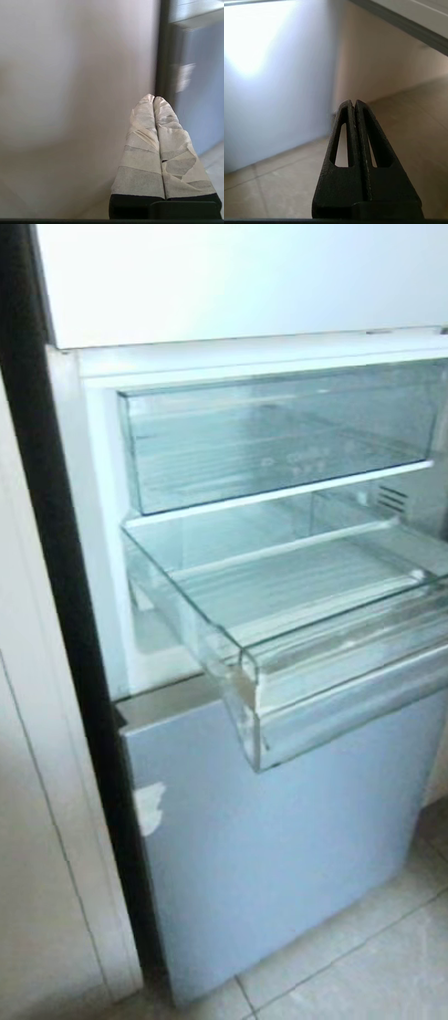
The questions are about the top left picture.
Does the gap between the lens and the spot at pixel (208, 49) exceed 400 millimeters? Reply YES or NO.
YES
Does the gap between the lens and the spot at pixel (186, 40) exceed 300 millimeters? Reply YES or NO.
YES
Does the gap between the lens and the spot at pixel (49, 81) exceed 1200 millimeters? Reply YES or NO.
NO
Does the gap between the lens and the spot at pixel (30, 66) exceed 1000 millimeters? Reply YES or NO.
NO
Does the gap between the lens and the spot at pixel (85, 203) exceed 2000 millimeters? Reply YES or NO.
NO
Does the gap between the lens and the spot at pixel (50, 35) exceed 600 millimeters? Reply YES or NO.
NO
